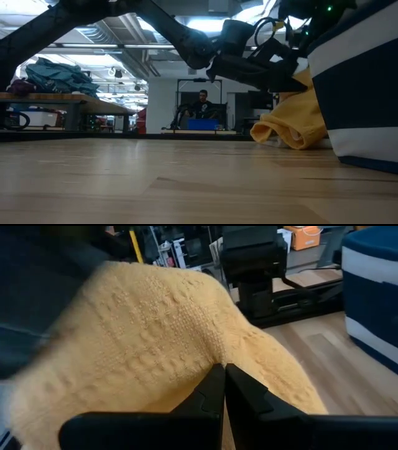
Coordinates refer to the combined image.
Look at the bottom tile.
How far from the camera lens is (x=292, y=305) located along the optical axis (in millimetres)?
351

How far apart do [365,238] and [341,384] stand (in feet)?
0.513

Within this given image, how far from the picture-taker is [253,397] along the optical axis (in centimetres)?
6.7

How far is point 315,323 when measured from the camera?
32.7 cm

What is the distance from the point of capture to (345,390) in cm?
22.5

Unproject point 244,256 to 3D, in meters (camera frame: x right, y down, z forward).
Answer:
(0.060, -0.114, 0.274)

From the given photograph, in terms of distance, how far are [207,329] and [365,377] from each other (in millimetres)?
230

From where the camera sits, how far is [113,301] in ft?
0.365

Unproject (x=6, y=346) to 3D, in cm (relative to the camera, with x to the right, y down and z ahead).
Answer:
(-8.3, 0.3, 8.5)

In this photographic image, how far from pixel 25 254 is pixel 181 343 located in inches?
2.95

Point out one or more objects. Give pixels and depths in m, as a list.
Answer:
- towel (156,332): 0.113 m

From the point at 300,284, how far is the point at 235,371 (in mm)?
418

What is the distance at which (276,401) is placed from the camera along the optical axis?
0.213 feet

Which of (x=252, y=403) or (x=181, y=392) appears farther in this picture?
(x=181, y=392)

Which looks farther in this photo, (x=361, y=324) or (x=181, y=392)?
(x=361, y=324)

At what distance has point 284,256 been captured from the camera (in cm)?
27.7

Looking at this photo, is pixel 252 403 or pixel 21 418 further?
pixel 21 418

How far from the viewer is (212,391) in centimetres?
7.2
